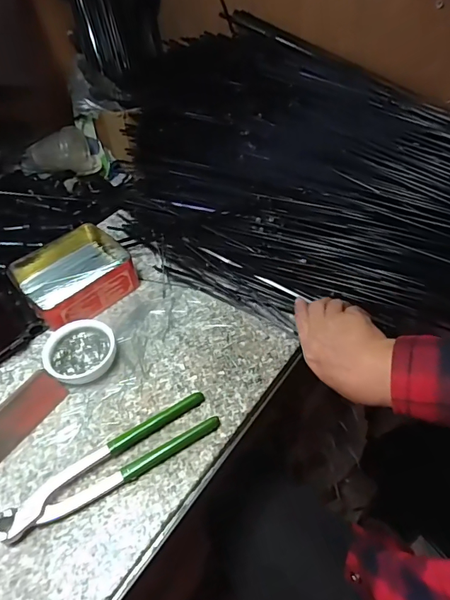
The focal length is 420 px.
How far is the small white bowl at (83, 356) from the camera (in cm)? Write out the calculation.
Edges: (41, 352), (116, 352)
Actual size ≈ 8.1 cm
Size in pixels = 116 − 41 = 75 px
Depth = focal length × actual size / size in pixels = 420 × 8.1 / 75 = 45.4 cm
